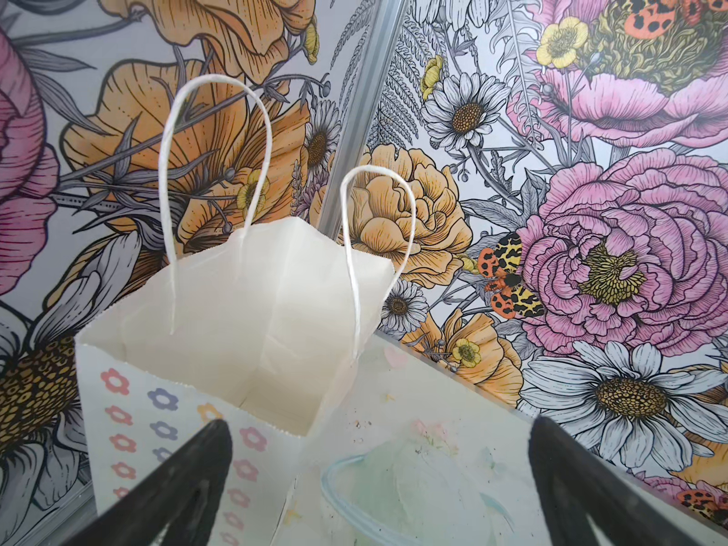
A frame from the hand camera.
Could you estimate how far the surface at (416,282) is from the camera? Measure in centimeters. The surface at (416,282) sits about 62.2cm away.
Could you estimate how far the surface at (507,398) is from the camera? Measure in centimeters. The surface at (507,398) sits about 62.9cm away.
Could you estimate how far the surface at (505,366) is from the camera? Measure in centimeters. The surface at (505,366) sits about 60.6cm away.
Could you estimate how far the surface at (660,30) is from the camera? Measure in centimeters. The surface at (660,30) sits about 37.1cm away.
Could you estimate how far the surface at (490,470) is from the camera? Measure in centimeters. The surface at (490,470) sits about 47.6cm away.
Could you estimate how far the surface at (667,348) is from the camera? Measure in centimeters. The surface at (667,348) sits about 48.4cm away.
